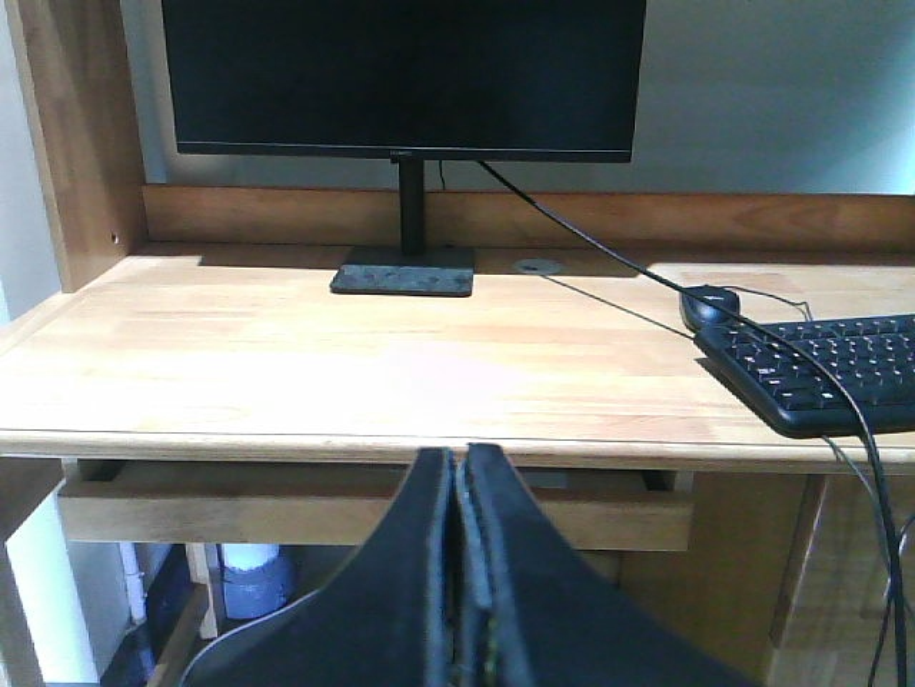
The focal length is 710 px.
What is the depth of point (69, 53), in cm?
80.9
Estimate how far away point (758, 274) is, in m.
0.943
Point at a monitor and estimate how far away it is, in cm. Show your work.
Location: (402, 73)
Edges: (177, 148), (631, 148)
Apparent span = 631 - 177 = 454 px
Real span ≈ 53.2 cm
Depth = focal length · real span / apparent span = 710 · 53.2 / 454 = 83.2 cm
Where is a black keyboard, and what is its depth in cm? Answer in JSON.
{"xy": [829, 365], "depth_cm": 62.6}
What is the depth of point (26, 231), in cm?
84.7
